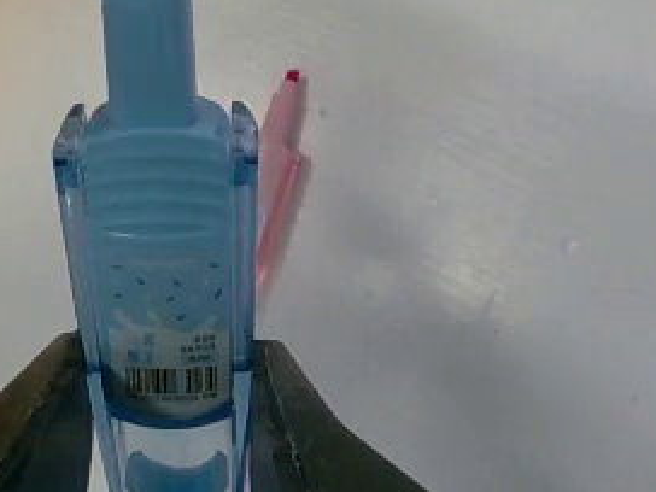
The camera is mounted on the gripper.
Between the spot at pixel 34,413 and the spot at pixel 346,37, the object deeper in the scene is the spot at pixel 346,37.
